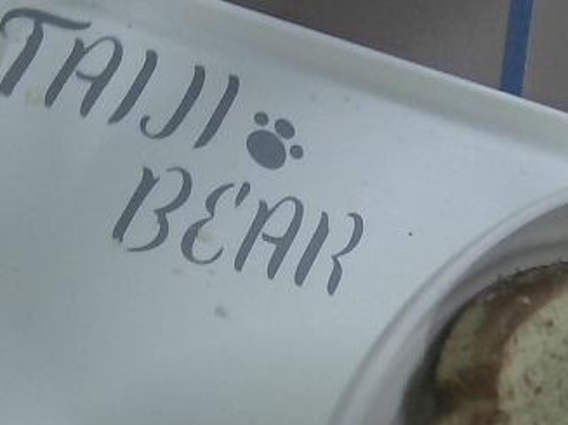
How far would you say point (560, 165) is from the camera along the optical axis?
1.062ft

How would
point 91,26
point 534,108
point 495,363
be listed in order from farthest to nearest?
point 534,108 → point 91,26 → point 495,363

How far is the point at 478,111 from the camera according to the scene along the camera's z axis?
1.033 ft

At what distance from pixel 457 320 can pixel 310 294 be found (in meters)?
0.097

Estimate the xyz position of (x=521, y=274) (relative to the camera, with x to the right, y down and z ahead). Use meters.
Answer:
(0.052, 0.014, 0.182)

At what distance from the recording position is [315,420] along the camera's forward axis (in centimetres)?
26.1

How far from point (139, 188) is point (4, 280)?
0.052 metres

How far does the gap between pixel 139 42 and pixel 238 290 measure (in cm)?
9.0

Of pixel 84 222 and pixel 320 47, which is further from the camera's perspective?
pixel 320 47

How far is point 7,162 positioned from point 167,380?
84 mm

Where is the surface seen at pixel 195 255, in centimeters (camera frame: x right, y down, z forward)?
(-2.9, 1.4, 26.1)

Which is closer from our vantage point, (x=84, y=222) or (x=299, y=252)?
(x=84, y=222)

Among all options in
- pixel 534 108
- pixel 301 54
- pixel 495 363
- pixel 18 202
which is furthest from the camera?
pixel 534 108

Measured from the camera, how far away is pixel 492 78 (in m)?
0.324

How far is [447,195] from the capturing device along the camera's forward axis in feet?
0.987

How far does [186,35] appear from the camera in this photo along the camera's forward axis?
27.9 cm

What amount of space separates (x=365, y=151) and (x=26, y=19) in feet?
0.407

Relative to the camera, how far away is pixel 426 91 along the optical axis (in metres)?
0.306

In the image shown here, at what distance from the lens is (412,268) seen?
28.8 centimetres

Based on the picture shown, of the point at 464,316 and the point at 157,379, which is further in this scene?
the point at 157,379

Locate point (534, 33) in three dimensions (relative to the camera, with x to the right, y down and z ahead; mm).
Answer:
(100, -71, 337)

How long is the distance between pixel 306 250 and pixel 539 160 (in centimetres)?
10.6

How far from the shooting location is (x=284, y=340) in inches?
10.41
